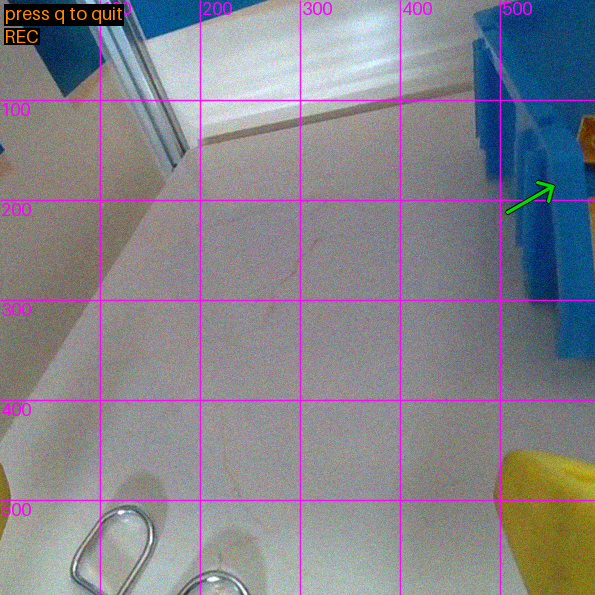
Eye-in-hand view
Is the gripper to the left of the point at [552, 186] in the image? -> Yes
